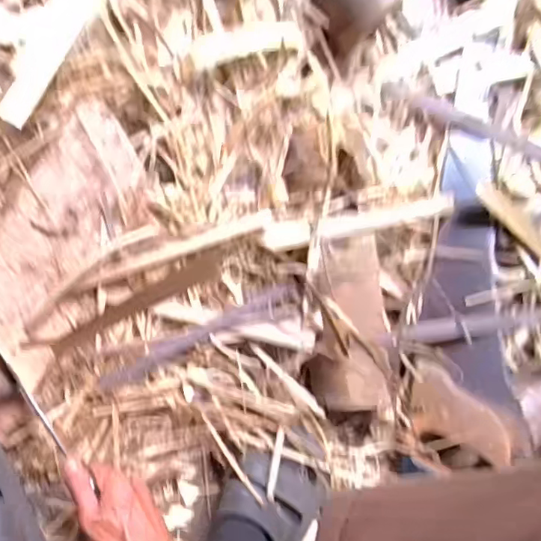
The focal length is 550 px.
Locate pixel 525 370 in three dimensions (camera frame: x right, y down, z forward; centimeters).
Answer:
(28.4, 12.3, 68.7)

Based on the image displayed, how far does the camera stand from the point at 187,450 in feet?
1.98

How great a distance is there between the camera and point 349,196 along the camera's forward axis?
0.65 metres

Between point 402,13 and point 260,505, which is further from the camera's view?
point 402,13

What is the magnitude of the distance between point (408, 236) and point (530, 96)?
219 millimetres

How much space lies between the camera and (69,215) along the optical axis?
546mm

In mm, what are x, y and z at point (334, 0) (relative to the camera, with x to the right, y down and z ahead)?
(56, -270, 660)

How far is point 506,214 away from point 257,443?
364mm

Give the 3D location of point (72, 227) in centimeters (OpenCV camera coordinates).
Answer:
(-20.2, -4.3, 54.5)

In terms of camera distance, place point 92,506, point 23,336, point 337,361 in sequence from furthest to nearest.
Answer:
point 337,361 > point 23,336 > point 92,506

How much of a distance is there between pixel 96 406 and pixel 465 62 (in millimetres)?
557

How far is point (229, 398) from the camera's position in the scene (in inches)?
22.46

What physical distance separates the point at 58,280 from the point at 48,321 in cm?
4.2

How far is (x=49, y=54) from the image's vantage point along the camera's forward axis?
59.2cm

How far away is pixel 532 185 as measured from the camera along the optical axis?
0.73m

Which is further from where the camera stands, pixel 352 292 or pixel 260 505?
pixel 352 292

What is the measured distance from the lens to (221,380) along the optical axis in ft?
1.90

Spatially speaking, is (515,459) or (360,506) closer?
(360,506)

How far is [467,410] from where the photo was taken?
62.6 cm

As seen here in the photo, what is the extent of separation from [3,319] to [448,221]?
482mm

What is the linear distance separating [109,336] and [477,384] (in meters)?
0.40

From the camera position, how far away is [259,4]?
2.243 feet

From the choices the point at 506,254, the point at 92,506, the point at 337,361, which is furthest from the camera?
the point at 506,254
